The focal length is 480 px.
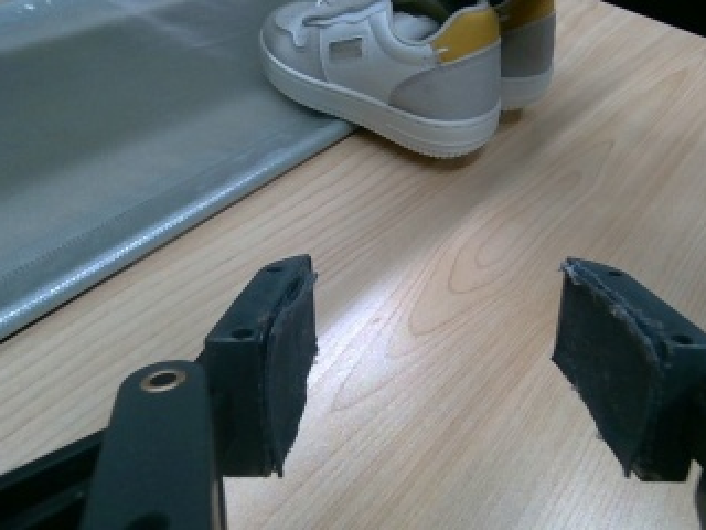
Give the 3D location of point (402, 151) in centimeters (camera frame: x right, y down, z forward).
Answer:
(3.0, -6.7, 28.1)

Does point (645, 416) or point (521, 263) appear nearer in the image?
point (645, 416)

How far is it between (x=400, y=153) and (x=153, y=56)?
0.182 metres

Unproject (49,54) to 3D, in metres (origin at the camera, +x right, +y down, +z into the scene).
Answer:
(-0.193, -0.135, 0.320)

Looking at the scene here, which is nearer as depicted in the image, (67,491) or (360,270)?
(67,491)

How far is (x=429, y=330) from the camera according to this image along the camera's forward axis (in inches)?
7.89

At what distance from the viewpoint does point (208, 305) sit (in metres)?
0.206

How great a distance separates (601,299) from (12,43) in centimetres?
38.7

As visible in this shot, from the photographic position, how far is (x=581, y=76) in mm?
352

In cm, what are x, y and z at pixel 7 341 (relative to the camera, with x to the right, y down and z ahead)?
(-13.1, 2.9, 19.2)

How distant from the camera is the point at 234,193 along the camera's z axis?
0.243 metres

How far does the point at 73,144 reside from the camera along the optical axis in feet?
0.870

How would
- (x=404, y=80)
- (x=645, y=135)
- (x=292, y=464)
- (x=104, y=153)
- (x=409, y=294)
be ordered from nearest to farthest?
(x=292, y=464) → (x=409, y=294) → (x=404, y=80) → (x=104, y=153) → (x=645, y=135)

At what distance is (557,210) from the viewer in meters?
0.252

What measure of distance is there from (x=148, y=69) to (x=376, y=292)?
22.2 centimetres

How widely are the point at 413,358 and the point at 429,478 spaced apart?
0.046 m

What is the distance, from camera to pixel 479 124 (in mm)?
249

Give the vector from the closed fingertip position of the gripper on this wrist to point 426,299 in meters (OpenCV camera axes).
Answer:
(0.014, 0.008, 0.099)

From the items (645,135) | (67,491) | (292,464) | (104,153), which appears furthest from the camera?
(645,135)

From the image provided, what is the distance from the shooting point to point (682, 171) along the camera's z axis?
281 millimetres

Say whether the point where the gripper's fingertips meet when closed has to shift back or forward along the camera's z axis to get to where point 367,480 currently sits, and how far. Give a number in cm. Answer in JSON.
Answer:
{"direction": "forward", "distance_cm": 4.9}

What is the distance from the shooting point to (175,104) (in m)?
0.294

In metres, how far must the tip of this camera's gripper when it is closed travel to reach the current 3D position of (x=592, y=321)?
0.037

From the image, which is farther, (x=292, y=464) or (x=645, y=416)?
(x=292, y=464)

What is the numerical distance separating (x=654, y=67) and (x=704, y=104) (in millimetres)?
56

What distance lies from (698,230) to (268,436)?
10.54 inches

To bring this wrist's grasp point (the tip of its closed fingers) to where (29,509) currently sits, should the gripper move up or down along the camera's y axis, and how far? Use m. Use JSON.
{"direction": "down", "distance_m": 0.023}
